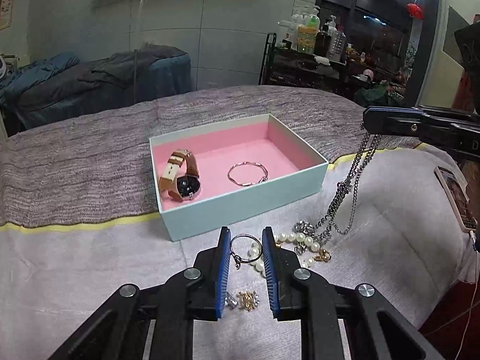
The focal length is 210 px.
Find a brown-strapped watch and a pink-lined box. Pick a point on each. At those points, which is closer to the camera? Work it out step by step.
Brown-strapped watch: pixel (183, 183), depth ≈ 26.9 cm
Pink-lined box: pixel (262, 139), depth ≈ 37.0 cm
Depths: 26.9 < 37.0
Closer to the camera: brown-strapped watch
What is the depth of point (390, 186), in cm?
28.4
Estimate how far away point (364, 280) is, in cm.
17.1
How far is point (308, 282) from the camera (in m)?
0.07
